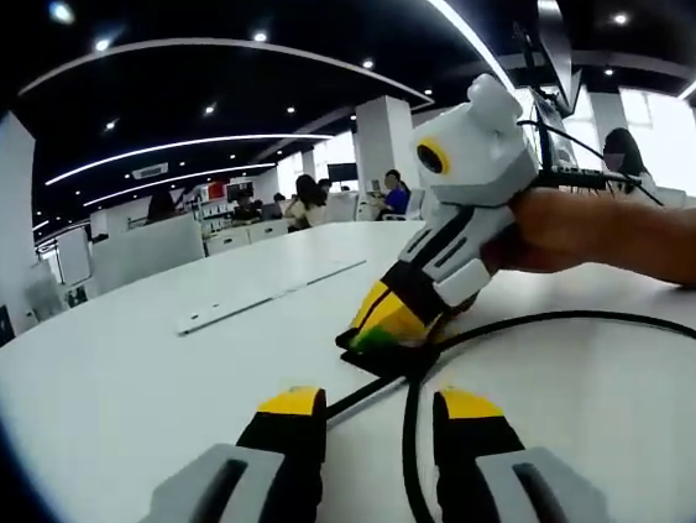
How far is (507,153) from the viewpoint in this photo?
0.394 feet

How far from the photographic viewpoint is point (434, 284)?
0.145 metres

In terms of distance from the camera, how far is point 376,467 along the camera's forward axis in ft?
0.284

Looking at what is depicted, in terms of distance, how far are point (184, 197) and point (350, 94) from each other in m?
4.534

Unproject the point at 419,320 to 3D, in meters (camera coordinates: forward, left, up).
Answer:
(0.149, -0.043, -0.036)

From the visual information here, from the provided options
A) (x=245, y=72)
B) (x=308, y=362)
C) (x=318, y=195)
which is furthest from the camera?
(x=245, y=72)

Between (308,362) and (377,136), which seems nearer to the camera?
(308,362)

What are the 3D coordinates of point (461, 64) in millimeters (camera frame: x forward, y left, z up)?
(2782, -1598, 2957)

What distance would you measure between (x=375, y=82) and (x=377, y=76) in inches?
17.20

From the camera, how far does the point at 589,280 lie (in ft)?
0.652

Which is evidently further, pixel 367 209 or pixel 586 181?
pixel 367 209

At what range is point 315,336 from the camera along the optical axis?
0.213 m

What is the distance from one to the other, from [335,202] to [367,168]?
2.416m

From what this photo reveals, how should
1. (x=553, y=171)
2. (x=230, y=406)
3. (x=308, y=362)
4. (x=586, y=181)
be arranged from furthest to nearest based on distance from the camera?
1. (x=553, y=171)
2. (x=586, y=181)
3. (x=308, y=362)
4. (x=230, y=406)

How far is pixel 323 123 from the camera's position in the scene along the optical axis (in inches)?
200.11

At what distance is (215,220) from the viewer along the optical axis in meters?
5.045

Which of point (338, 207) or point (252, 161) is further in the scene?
point (252, 161)

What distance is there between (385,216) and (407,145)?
6.330 ft

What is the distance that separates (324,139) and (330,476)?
6.078 meters

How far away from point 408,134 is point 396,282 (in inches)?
190.72

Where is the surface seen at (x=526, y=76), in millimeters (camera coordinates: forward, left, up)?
(2542, -2654, 2933)

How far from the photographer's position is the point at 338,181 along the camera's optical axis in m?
4.615

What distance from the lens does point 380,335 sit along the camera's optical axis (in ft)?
0.522
